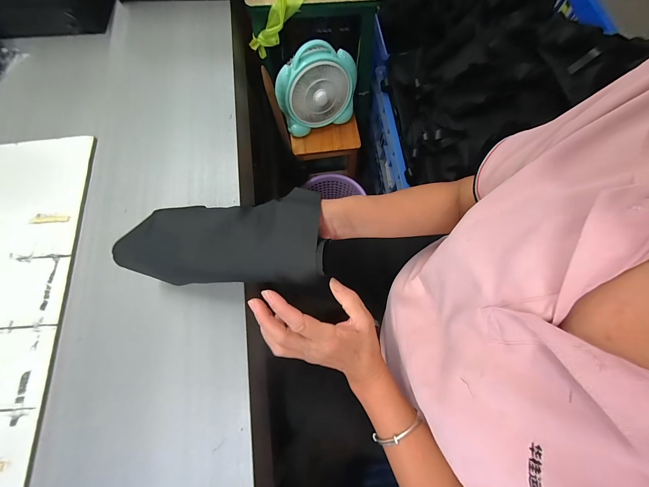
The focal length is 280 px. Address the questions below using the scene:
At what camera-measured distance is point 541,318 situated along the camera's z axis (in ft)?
0.613

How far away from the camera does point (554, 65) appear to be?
0.639m

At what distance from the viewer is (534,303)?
0.195 meters

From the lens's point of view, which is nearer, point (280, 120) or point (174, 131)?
point (174, 131)

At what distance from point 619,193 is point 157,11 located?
91.4cm

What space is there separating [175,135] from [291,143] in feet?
1.330

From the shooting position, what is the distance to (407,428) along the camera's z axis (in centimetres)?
31.0

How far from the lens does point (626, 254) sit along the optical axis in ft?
0.496

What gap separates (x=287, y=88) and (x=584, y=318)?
0.791m

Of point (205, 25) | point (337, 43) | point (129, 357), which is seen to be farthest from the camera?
point (337, 43)

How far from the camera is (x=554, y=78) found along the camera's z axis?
635mm

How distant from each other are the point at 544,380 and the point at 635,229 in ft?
0.351

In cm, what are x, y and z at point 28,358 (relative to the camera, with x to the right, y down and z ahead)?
(-44.4, 17.3, 41.7)

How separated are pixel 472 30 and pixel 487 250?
0.814 meters

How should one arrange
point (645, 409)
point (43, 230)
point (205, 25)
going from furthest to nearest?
1. point (205, 25)
2. point (43, 230)
3. point (645, 409)

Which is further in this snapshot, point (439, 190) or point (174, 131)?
point (174, 131)

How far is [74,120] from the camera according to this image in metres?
0.569

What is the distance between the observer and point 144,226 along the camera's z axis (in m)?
0.388

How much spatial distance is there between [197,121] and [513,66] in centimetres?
72.0

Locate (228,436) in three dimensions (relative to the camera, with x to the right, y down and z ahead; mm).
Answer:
(-135, 272, 391)

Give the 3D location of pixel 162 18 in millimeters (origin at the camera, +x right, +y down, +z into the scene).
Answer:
(-376, -522, 645)

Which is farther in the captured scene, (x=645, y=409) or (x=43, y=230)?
(x=43, y=230)

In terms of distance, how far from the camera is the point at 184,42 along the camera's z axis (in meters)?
0.618
